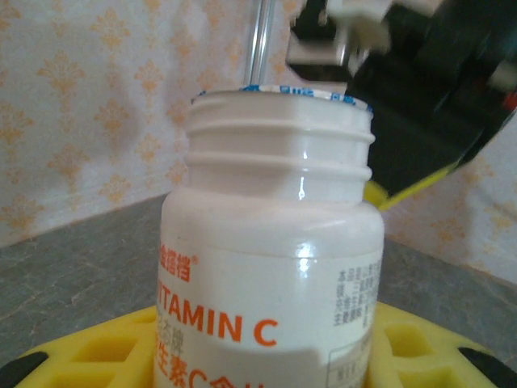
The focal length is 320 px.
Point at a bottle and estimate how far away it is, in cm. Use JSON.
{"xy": [273, 238], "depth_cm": 4.6}
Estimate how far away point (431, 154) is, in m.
0.134
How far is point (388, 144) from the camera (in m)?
0.143
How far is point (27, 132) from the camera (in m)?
0.410
